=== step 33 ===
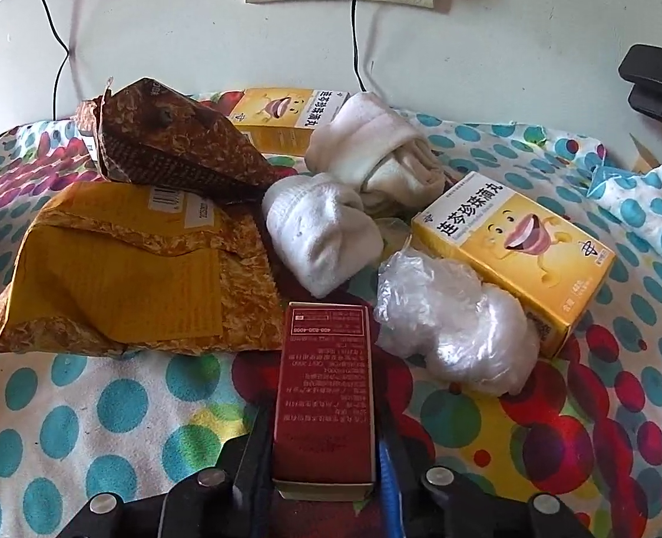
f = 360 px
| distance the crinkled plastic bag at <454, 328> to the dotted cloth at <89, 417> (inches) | 6 |
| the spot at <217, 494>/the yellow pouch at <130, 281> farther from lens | yellow pouch at <130, 281> |
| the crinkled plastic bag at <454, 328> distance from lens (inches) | 5 |
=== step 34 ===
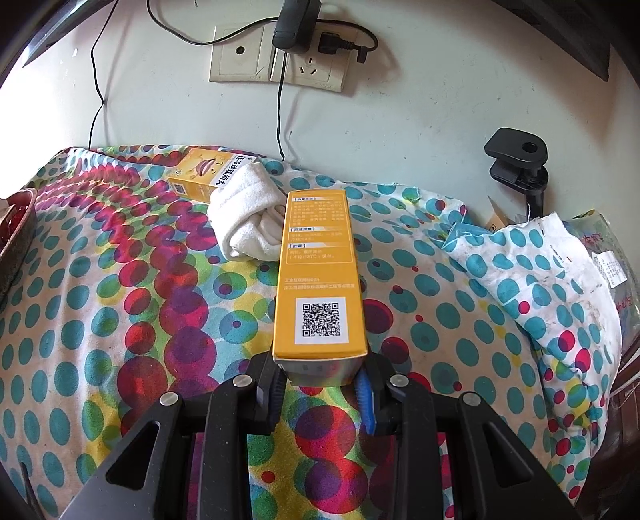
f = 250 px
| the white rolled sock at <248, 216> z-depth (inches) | 6 |
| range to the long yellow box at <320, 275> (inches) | 3 |
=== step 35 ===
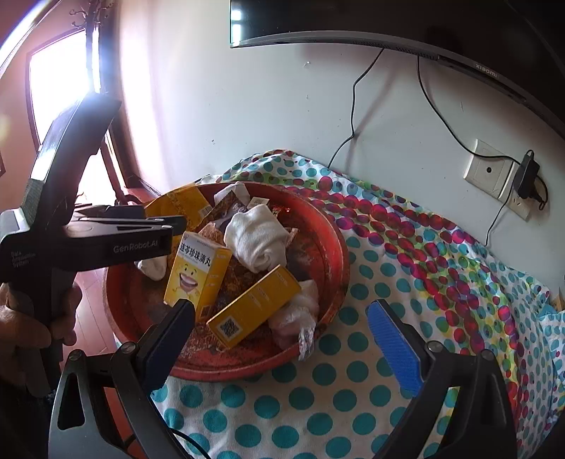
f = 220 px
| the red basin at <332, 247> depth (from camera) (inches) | 11 |
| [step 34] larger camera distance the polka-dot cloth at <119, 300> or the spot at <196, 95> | spot at <196, 95> |
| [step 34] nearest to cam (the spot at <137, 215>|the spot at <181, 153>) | spot at <137, 215> |
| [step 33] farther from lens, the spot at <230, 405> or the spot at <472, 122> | spot at <472, 122> |
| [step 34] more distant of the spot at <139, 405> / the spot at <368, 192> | spot at <368, 192> |
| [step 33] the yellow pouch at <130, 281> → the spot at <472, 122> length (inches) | 13 |
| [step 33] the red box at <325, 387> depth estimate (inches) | 4 |
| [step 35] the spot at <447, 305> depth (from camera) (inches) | 9 |
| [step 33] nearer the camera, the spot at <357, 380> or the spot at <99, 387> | spot at <357, 380> |
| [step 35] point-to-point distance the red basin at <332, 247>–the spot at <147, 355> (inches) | 10 |
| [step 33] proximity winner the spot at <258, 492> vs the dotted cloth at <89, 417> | spot at <258, 492> |
